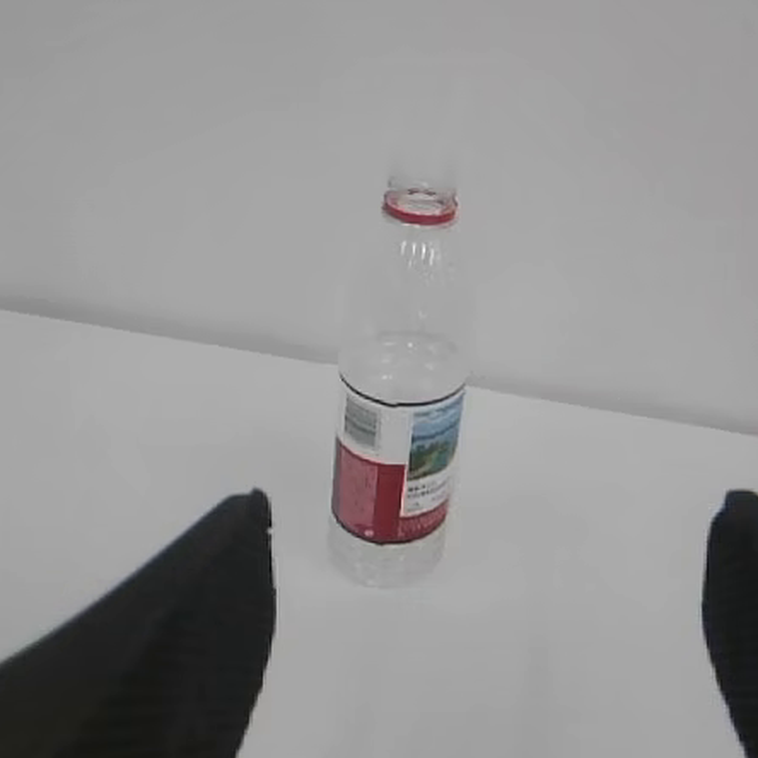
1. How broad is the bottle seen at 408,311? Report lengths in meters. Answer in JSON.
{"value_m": 0.057}
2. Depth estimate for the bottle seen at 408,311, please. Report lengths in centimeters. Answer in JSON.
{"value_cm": 37.7}
